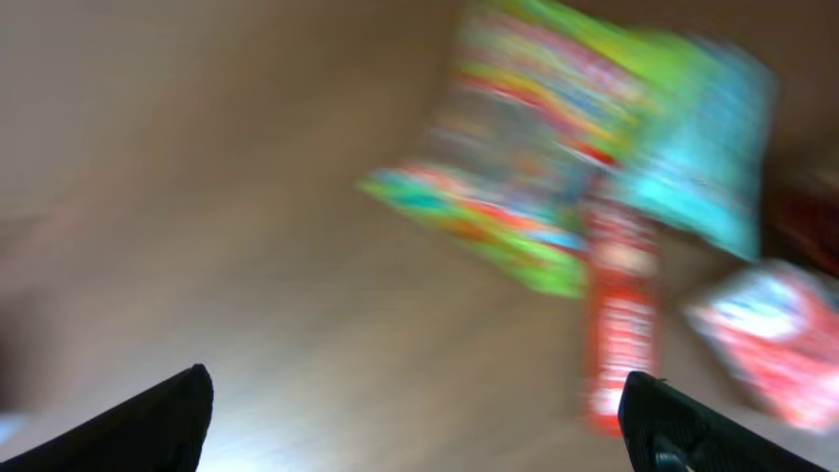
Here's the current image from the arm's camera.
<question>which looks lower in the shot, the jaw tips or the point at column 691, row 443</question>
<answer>The point at column 691, row 443.</answer>
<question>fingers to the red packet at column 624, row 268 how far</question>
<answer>7.8 in.</answer>
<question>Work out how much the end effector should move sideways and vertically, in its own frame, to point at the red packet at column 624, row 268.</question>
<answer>4.8 in right, then 2.0 in down.</answer>
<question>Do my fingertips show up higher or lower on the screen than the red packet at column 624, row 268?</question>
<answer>Lower.</answer>
